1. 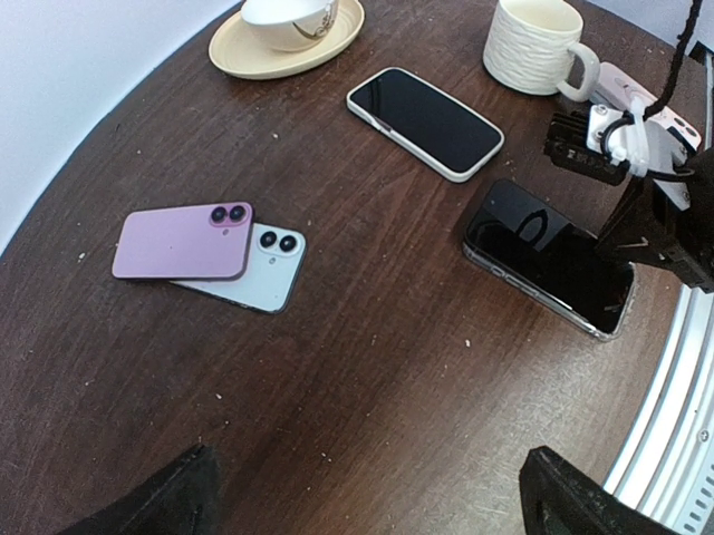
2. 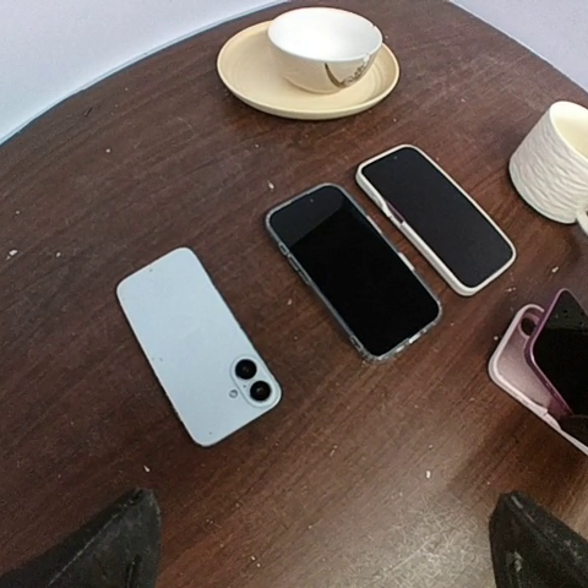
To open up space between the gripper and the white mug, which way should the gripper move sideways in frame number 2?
Left.
